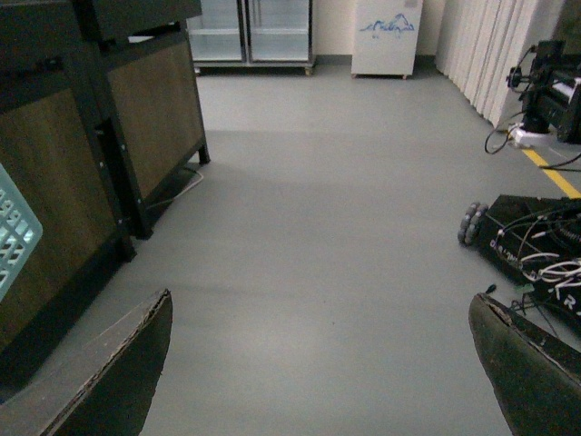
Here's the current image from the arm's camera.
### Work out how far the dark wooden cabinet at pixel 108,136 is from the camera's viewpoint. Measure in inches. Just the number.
41.2

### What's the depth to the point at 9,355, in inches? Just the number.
30.0

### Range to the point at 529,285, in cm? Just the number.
94.0

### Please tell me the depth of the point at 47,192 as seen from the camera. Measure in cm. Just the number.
85.7

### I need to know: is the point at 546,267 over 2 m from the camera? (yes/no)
No.

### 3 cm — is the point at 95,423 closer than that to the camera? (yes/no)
No.

